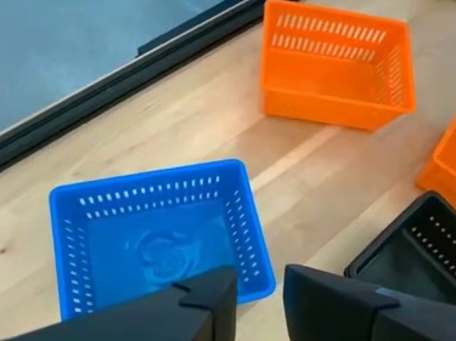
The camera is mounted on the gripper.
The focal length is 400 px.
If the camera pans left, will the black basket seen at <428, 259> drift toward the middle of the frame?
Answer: No
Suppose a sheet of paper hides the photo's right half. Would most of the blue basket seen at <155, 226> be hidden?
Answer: No
